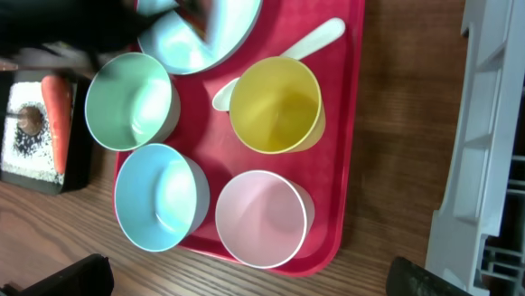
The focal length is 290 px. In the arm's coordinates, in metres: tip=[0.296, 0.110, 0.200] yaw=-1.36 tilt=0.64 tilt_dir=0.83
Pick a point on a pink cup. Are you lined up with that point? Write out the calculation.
Pink cup: at (264, 209)
Where the gripper would land if it went straight down: (331, 215)
Gap right in the image ≈ -0.067 m
Gap up in the image ≈ 0.004 m
Image right, in the arm's axes = (cos(yaw), sin(yaw)) = (cos(-1.36), sin(-1.36)) = (0.209, -0.978)
Image up, in the arm's axes = (-sin(yaw), cos(yaw)) = (0.978, 0.209)
Move = gap right × image right + gap up × image up = -0.067 × (0.209, -0.978) + 0.004 × (0.978, 0.209) = (-0.010, 0.066) m
Target = tip + move = (0.296, 0.110) + (-0.010, 0.066) = (0.286, 0.176) m
Distance to move = √((-0.010)² + 0.066²) = 0.067 m
Lined up (within 0.02 m)? 0.067 ≥ 0.02, so no
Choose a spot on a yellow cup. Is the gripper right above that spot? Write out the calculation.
Yellow cup: at (276, 105)
Where the gripper would land if it went straight down: (331, 215)
Gap right in the image ≈ -0.052 m
Gap up in the image ≈ 0.110 m
Image right, in the arm's axes = (cos(yaw), sin(yaw)) = (cos(-1.36), sin(-1.36)) = (0.209, -0.978)
Image up, in the arm's axes = (-sin(yaw), cos(yaw)) = (0.978, 0.209)
Move = gap right × image right + gap up × image up = -0.052 × (0.209, -0.978) + 0.110 × (0.978, 0.209) = (0.097, 0.074) m
Target = tip + move = (0.296, 0.110) + (0.097, 0.074) = (0.393, 0.184) m
Distance to move = √(0.097² + 0.074²) = 0.122 m
Lined up (within 0.02 m)? 0.122 ≥ 0.02, so no
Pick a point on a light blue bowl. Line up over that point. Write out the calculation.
Light blue bowl: at (162, 188)
Where the gripper would land if it went straight down: (331, 215)
Gap right in the image ≈ -0.213 m
Gap up in the image ≈ 0.023 m
Image right, in the arm's axes = (cos(yaw), sin(yaw)) = (cos(-1.36), sin(-1.36)) = (0.209, -0.978)
Image up, in the arm's axes = (-sin(yaw), cos(yaw)) = (0.978, 0.209)
Move = gap right × image right + gap up × image up = -0.213 × (0.209, -0.978) + 0.023 × (0.978, 0.209) = (-0.022, 0.213) m
Target = tip + move = (0.296, 0.110) + (-0.022, 0.213) = (0.274, 0.323) m
Distance to move = √((-0.022)² + 0.213²) = 0.214 m
Lined up already (within 0.02 m)? 0.214 ≥ 0.02, so no
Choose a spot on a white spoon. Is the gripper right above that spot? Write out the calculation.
White spoon: at (328, 32)
Where the gripper would land if it went straight down: (331, 215)
Gap right in the image ≈ 0.001 m
Gap up in the image ≈ 0.180 m
Image right, in the arm's axes = (cos(yaw), sin(yaw)) = (cos(-1.36), sin(-1.36)) = (0.209, -0.978)
Image up, in the arm's axes = (-sin(yaw), cos(yaw)) = (0.978, 0.209)
Move = gap right × image right + gap up × image up = 0.001 × (0.209, -0.978) + 0.180 × (0.978, 0.209) = (0.176, 0.037) m
Target = tip + move = (0.296, 0.110) + (0.176, 0.037) = (0.472, 0.147) m
Distance to move = √(0.176² + 0.037²) = 0.180 m
Lined up (within 0.02 m)? 0.180 ≥ 0.02, so no
